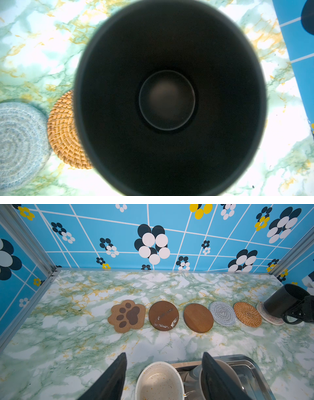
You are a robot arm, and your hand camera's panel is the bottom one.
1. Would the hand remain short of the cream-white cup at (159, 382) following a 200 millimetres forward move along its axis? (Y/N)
N.
